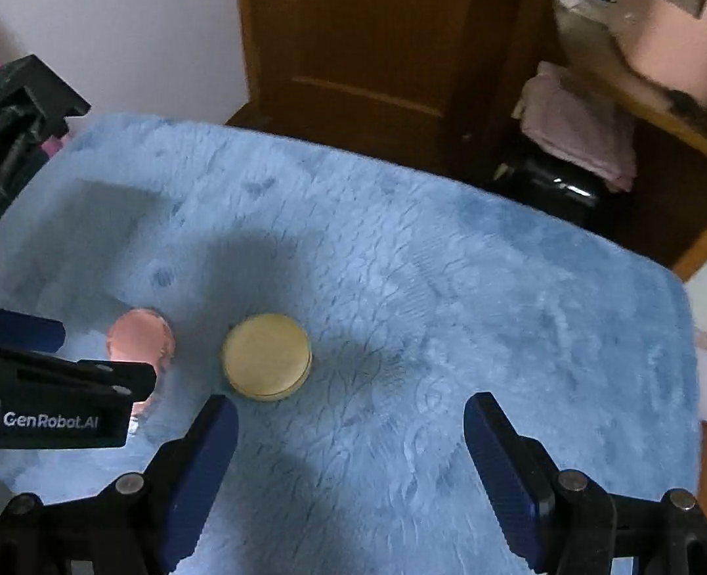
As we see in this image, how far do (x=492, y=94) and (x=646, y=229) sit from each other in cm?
63.8

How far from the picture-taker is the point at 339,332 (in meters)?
0.25

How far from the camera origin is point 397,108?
1214mm

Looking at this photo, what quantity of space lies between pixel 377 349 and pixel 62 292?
24.5cm

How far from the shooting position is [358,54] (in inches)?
43.39

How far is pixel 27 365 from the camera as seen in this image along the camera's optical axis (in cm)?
9.4

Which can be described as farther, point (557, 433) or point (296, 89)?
point (296, 89)

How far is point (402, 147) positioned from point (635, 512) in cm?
137.9

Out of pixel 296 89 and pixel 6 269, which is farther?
pixel 296 89

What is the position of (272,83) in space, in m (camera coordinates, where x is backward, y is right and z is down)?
(-1.305, -0.292, -0.732)

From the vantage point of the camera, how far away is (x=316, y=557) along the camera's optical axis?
180 millimetres

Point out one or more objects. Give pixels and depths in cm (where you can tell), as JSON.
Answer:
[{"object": "black jar", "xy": [551, 185], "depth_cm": 77.4}, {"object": "pink container", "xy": [142, 340], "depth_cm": 22.7}, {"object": "pink appliance", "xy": [675, 41]}, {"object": "tin", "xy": [268, 356], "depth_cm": 22.6}, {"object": "cloth", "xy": [446, 323], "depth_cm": 25.8}]

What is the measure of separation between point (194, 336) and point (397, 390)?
132 mm

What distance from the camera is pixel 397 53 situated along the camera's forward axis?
1.05 m

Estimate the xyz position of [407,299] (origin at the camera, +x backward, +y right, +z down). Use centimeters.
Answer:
(-26.6, 3.6, 0.8)

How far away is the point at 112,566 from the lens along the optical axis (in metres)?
0.05

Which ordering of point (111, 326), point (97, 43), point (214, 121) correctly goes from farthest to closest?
point (214, 121) → point (97, 43) → point (111, 326)

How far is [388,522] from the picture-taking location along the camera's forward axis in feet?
0.63
